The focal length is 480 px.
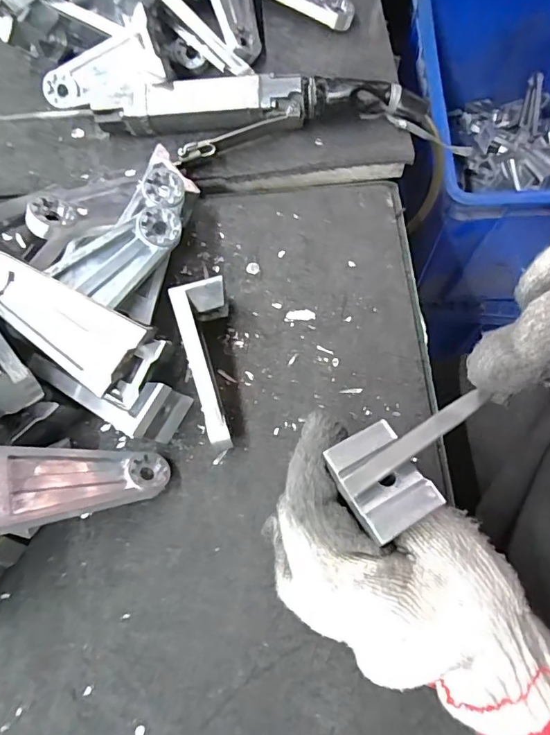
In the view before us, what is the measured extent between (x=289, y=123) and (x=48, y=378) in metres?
0.232

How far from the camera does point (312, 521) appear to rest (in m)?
0.195

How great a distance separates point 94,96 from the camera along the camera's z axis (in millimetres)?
355

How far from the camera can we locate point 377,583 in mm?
188

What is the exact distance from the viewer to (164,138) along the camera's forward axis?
1.162 feet

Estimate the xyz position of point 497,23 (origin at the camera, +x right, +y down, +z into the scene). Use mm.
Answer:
(354, -547, 736)

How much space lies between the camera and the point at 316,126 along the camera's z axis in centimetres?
34.4

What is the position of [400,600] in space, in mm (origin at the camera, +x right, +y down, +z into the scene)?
(50, 92, 187)

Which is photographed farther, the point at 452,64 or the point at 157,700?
the point at 452,64

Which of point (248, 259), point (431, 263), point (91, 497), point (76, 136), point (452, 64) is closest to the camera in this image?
point (91, 497)

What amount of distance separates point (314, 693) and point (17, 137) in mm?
414

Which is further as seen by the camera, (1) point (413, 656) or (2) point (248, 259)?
(2) point (248, 259)

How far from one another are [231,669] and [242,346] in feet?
0.602

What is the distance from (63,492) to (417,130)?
0.326 m

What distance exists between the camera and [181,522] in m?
0.284

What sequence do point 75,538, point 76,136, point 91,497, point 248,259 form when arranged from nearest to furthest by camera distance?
1. point 91,497
2. point 75,538
3. point 248,259
4. point 76,136

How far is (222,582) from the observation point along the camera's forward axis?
275 mm

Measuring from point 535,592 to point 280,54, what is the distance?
42.1 cm

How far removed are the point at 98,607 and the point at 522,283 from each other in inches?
11.24

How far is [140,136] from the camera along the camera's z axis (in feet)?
1.161

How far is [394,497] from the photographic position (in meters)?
0.193

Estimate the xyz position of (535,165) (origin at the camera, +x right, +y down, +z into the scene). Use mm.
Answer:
(420, -326, 742)

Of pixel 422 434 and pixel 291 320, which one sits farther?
pixel 291 320
